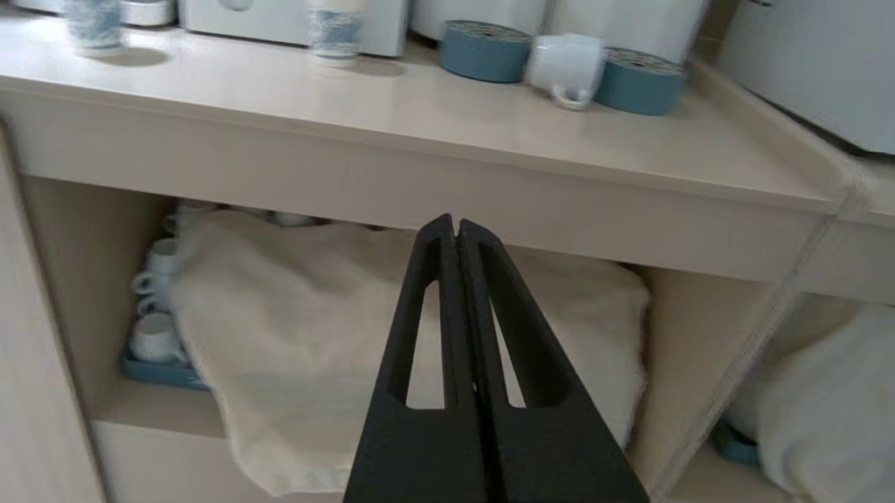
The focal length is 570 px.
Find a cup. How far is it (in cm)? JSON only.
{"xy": [567, 65], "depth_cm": 65.9}
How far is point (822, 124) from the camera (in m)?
0.708
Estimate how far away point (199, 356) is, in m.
0.799
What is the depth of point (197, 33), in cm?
72.3
